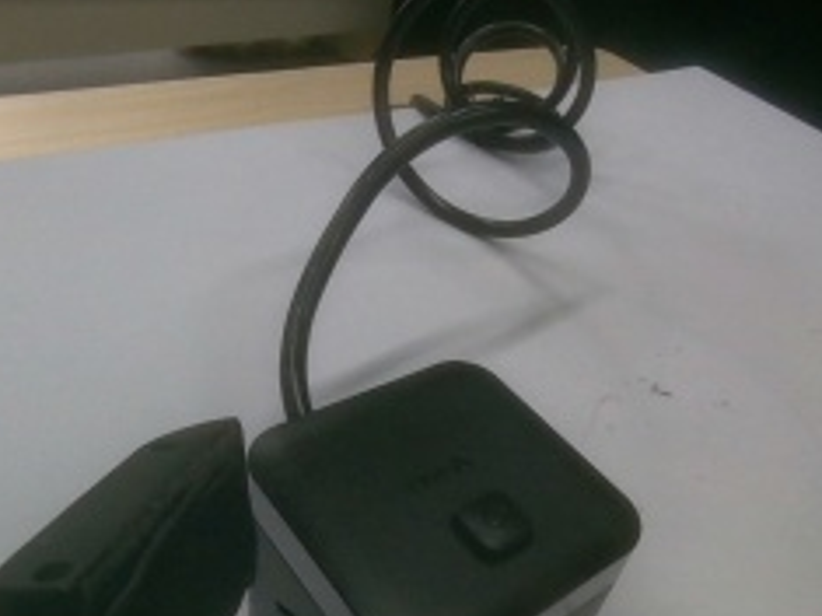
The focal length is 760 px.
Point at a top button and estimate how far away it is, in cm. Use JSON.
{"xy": [491, 530], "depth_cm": 13.5}
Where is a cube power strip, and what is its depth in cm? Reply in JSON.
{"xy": [438, 575], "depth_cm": 12.8}
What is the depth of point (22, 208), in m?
0.269
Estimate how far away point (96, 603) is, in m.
0.063
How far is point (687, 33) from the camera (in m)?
0.888
